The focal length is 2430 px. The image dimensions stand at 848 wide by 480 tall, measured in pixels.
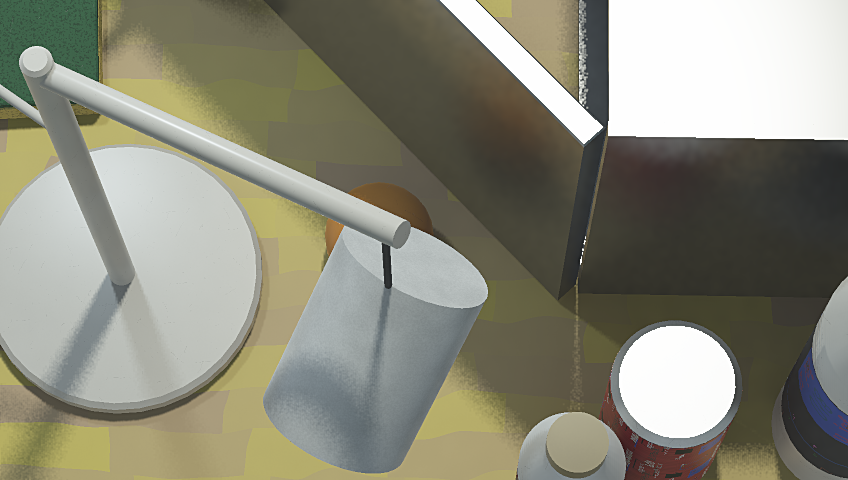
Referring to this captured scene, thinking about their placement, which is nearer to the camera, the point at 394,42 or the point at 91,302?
the point at 394,42

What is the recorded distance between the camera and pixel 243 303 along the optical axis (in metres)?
1.341

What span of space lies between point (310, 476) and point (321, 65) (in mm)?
241

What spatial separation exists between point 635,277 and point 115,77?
0.322 meters

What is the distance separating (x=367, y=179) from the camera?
1.378 metres

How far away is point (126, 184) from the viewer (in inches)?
53.64

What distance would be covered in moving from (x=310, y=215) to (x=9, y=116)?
0.181 m

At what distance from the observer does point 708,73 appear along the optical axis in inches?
44.40

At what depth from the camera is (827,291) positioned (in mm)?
1344

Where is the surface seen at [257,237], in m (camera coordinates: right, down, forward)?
(-0.094, -0.001, 1.367)

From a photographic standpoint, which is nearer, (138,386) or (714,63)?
(714,63)

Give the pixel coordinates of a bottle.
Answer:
(571,450)

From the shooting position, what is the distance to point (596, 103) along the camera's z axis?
4.541 feet

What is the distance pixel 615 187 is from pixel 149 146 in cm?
31.1

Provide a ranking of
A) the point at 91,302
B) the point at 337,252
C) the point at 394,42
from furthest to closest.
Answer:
the point at 91,302 > the point at 394,42 > the point at 337,252

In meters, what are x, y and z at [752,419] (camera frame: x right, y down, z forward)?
(0.180, 0.098, 1.334)

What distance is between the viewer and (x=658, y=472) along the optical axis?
4.142ft

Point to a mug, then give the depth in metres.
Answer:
(373, 350), 1.063 metres

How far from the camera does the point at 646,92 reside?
1.125 m
